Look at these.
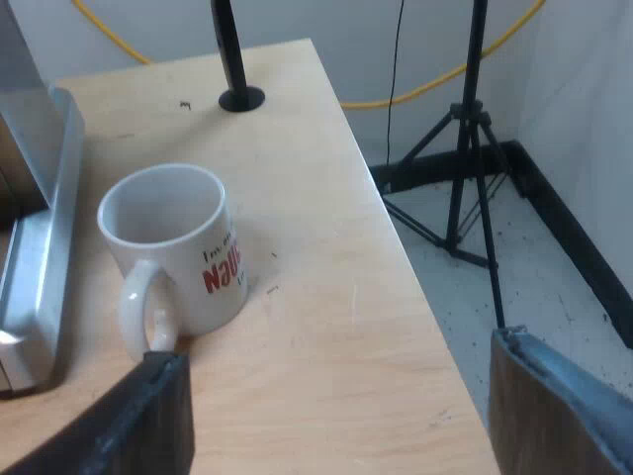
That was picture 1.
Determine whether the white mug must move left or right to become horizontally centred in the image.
Right
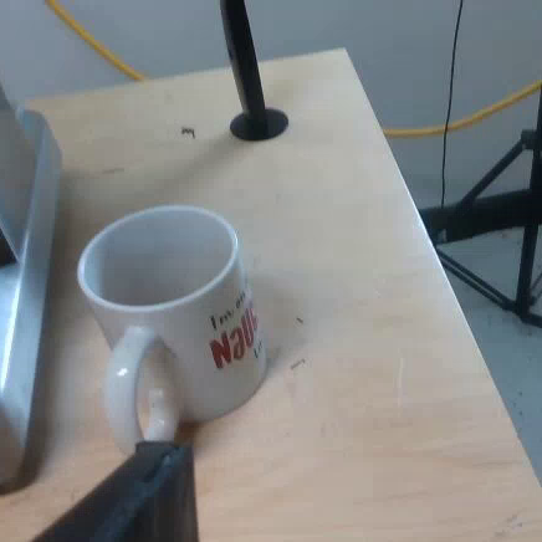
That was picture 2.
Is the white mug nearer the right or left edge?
Left
